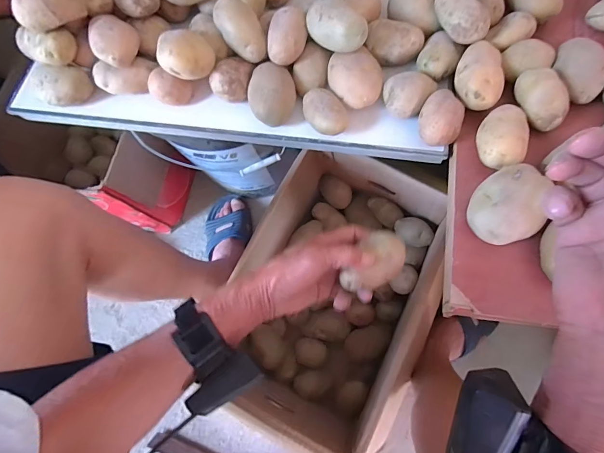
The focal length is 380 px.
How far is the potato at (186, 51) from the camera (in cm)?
46.2
